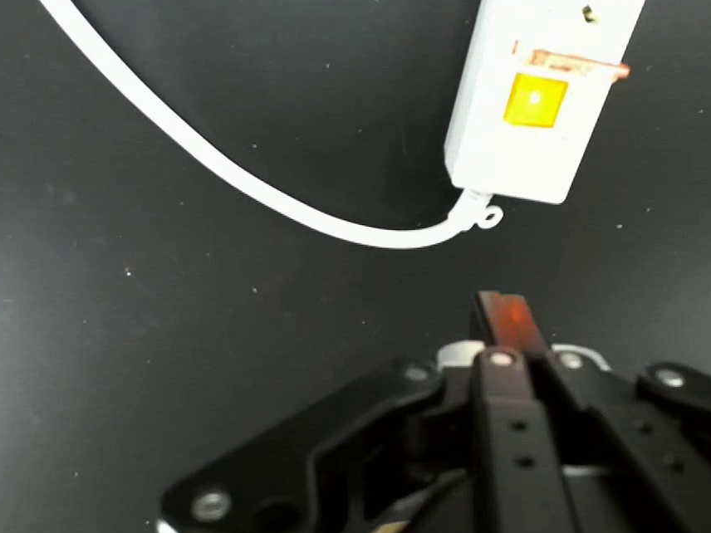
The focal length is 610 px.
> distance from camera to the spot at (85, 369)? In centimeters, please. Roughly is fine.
Estimated at 37 centimeters.
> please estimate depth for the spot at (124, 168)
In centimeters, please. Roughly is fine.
That's 29 centimeters.
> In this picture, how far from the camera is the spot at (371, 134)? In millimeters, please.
277 millimeters or so.
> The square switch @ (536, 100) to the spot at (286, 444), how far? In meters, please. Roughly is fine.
About 0.17 meters apart.
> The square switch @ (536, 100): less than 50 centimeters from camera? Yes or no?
yes
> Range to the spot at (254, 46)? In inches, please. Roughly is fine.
Depth: 10 inches.
